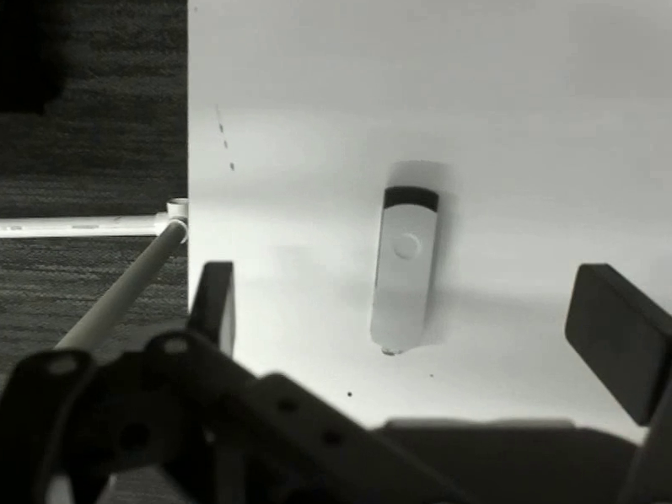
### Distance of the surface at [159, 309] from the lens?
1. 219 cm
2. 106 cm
2.

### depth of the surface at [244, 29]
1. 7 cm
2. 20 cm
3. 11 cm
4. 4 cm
2.

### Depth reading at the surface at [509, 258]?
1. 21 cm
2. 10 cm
1.

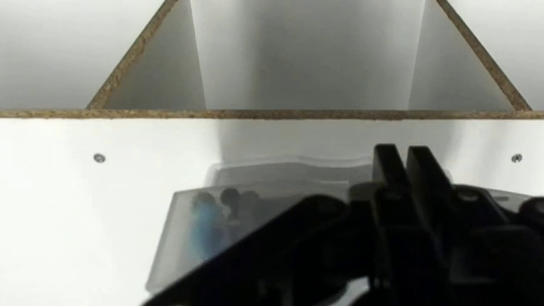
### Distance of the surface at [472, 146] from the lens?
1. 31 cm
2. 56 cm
1.

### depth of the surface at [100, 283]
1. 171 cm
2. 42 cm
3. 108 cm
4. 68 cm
2.

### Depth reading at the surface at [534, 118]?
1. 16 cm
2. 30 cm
2.

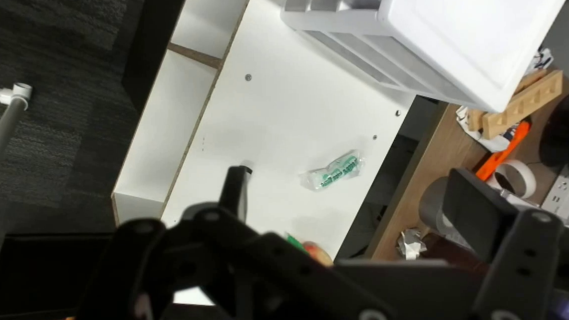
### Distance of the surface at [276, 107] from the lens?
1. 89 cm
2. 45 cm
2.

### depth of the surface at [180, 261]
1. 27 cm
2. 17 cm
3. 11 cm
3.

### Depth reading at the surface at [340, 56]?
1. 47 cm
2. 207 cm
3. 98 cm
1.

